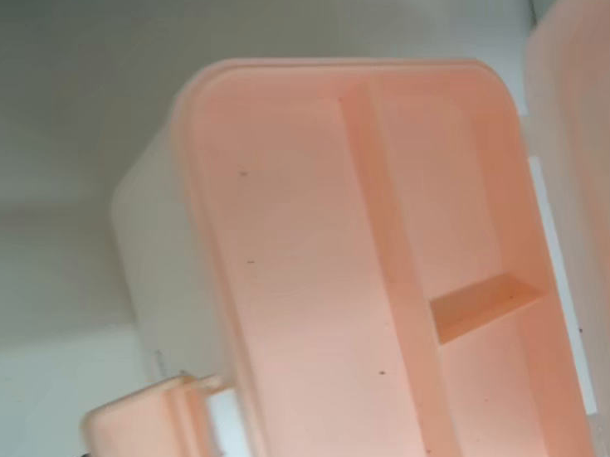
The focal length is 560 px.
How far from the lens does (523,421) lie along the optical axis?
0.824 feet

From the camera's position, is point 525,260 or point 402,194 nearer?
point 402,194

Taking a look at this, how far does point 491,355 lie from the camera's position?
248 mm

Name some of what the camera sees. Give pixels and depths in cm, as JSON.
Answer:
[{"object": "peach latch", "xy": [163, 450], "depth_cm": 18.1}]

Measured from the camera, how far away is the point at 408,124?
244 millimetres

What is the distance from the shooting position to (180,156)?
18.0cm

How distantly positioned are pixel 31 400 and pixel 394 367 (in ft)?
0.506

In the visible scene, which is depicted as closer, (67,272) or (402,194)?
(402,194)

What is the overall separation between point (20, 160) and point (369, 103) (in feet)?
0.514

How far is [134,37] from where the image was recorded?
31.2cm

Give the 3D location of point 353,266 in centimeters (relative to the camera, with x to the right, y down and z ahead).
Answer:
(2.1, 1.5, 22.7)

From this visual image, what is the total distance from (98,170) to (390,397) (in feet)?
0.559

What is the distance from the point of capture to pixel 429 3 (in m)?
0.409

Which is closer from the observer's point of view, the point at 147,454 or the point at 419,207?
the point at 147,454

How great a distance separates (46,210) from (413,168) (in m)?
0.164

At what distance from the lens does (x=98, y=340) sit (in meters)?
0.283

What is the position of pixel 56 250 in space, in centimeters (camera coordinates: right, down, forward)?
(-10.4, 1.0, 28.3)

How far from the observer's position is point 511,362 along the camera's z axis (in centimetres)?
25.3
